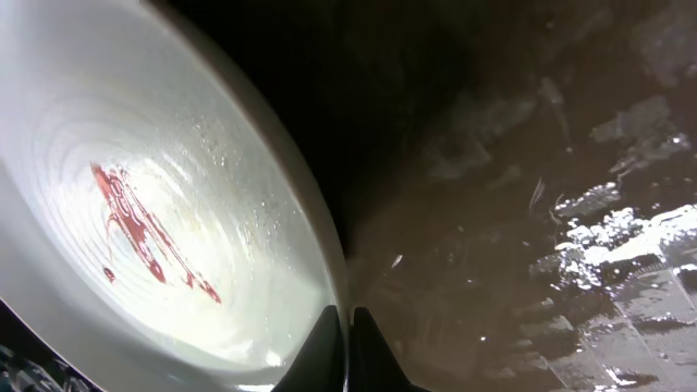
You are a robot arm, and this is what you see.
Does a leftward nudge carry the dark brown rectangular tray at <545, 163> away from the centre or toward the centre of the image?
=> toward the centre
Would a person facing the camera need to reach to their left to get the round pale sauce-streaked plate at <219, 163>?
=> no
If the arm reached for the image centre instead of the dark brown rectangular tray at <545, 163>, which way would it need to shift to reach the dark brown rectangular tray at <545, 163>, left or right?
=> right
